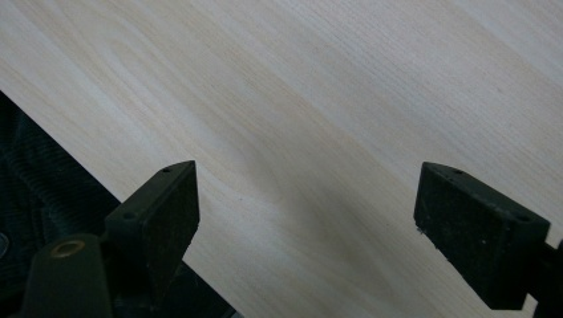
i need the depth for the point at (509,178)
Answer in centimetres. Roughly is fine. Close to 14 cm.
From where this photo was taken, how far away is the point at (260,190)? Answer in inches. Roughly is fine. Approximately 6 in.
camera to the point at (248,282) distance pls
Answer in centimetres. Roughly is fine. Depth: 15 cm.
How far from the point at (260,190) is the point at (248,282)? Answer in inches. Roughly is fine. Around 2 in, point to point.
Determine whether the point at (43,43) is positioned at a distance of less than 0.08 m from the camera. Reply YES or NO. NO
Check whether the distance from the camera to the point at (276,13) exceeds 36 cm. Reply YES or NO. NO
